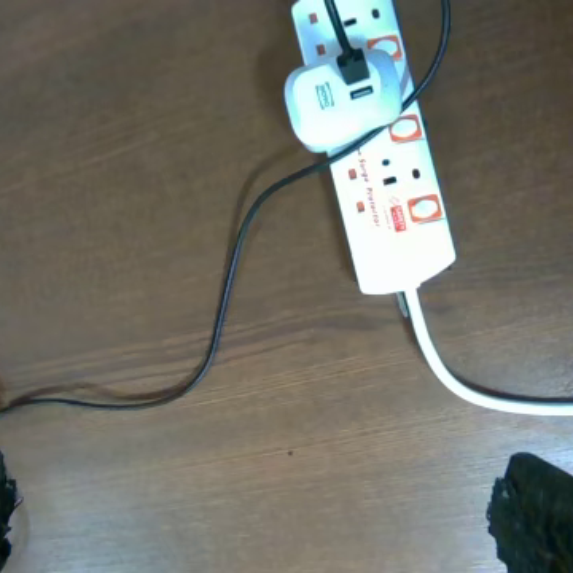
The off-center distance of the power strip at (384, 175) from the gripper centerline is eighty-one millimetres to the right.
The axial distance from the jaws to the power strip at (384, 175) is two hundred sixty-seven millimetres.
